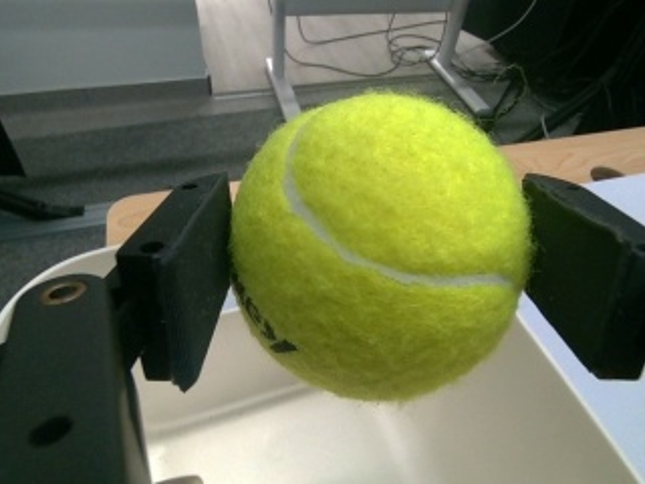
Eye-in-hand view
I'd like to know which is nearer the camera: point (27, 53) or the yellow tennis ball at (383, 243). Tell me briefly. The yellow tennis ball at (383, 243) is closer.
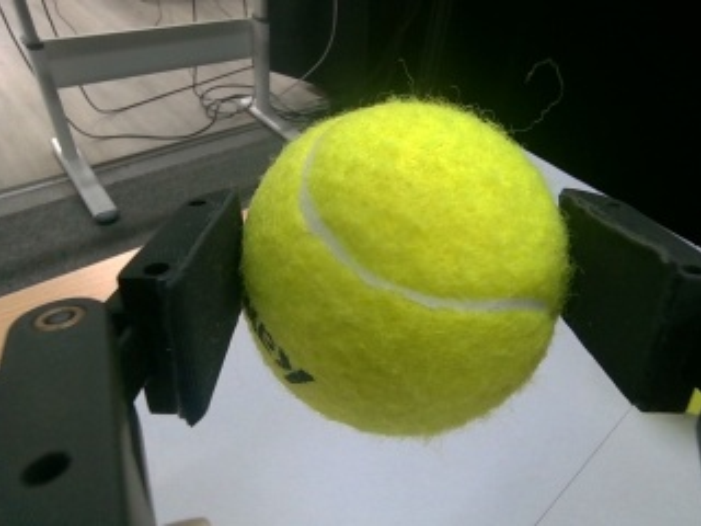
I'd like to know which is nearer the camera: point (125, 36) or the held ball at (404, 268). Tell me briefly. The held ball at (404, 268) is closer.
